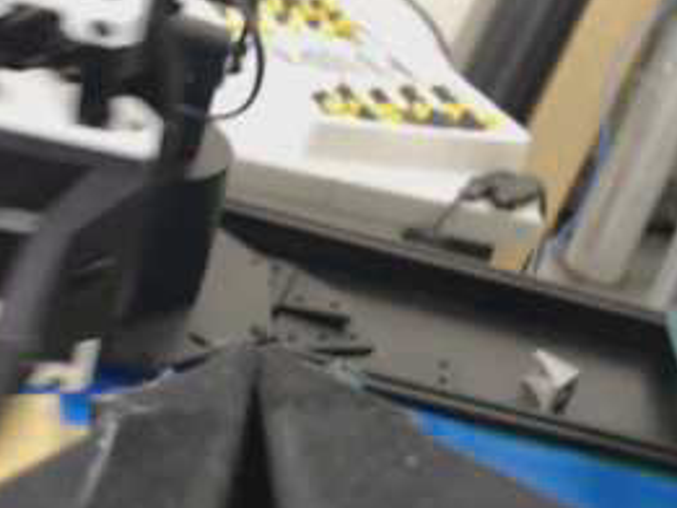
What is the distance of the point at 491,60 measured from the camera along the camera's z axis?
3008 mm

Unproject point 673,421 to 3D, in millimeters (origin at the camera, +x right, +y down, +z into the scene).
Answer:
(187, 94, 951)

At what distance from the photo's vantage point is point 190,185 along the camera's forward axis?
2.582 ft

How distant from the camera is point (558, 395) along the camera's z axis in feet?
2.992

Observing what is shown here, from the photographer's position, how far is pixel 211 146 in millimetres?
823

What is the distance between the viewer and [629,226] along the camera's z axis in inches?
123.20

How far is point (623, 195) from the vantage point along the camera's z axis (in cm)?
309.3

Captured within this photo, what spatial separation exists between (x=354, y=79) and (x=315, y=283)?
45.7 cm

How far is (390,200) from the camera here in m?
1.254

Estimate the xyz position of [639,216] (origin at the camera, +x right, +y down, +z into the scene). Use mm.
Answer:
(549, -68, 3120)

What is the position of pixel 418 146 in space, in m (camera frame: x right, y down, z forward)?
(0.061, -0.082, 1.303)

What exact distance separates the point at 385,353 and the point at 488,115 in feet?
1.735

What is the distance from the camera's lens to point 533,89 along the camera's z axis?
2.984 m

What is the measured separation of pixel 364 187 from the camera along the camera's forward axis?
1.243m
